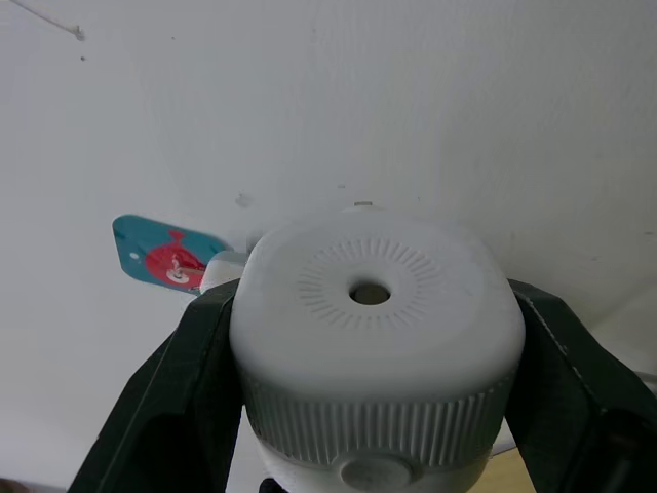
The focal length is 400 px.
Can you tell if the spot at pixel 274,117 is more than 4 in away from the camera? yep
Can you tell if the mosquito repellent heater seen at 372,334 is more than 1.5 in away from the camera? yep
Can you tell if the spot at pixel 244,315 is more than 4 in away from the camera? nope
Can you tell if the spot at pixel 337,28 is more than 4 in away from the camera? yep
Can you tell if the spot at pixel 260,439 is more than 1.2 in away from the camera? yep
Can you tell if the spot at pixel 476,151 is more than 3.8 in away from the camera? yep
